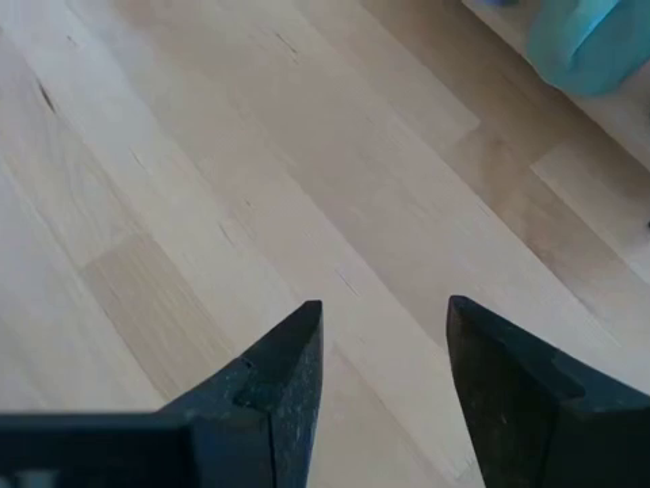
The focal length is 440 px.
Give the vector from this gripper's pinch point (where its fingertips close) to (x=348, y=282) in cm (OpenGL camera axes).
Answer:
(0.0, -0.5, -16.7)

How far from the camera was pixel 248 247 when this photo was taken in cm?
28.0

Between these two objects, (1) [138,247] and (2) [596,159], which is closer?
(1) [138,247]

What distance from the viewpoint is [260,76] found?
0.33m

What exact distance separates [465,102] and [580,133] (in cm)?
9.1

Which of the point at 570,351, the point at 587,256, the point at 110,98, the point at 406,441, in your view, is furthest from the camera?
the point at 110,98

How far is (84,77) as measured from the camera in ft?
1.04

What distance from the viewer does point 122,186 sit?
0.954 feet

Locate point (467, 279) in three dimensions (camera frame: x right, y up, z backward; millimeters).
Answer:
(93, -23, -279)

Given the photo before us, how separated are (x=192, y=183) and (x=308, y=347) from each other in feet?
0.79

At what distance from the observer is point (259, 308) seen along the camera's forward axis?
26.7cm

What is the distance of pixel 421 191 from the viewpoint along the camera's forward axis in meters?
0.30

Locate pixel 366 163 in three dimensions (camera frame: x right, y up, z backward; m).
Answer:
(0.029, 0.056, -0.305)

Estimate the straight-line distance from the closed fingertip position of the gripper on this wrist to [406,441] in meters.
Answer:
0.17

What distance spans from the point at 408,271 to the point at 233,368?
0.22 m

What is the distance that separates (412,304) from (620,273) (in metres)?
0.15

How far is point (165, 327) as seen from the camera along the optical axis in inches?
10.27

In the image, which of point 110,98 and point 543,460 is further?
point 110,98

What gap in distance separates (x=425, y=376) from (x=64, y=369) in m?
0.21

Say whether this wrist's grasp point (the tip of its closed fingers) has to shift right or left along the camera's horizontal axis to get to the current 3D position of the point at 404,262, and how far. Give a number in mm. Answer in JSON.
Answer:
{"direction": "right", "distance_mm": 36}

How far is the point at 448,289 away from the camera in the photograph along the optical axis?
0.907 ft

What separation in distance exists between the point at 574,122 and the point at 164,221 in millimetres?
307

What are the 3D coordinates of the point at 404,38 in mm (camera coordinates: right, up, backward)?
(64, 163, -346)

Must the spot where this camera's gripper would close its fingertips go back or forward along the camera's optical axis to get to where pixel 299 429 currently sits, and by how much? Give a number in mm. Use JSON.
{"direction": "back", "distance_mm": 35}

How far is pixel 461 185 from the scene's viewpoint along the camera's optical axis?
0.30 metres

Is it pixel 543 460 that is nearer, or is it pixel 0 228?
pixel 543 460

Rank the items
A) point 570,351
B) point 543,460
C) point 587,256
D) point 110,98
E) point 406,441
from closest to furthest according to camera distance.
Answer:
point 543,460
point 406,441
point 570,351
point 587,256
point 110,98
